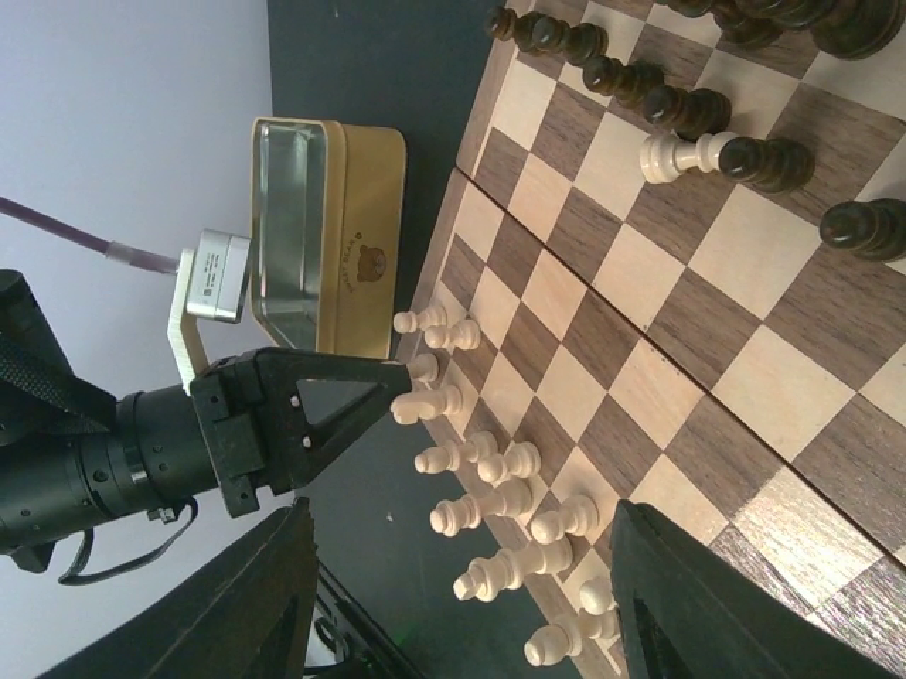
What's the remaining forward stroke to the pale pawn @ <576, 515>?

9.9 cm

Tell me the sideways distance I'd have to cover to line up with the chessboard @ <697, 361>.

7.8 cm right

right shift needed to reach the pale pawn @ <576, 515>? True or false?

true

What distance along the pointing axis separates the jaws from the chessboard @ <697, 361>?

9.0 cm

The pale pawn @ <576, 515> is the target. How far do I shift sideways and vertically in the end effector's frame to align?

4.7 cm right and 8.9 cm down

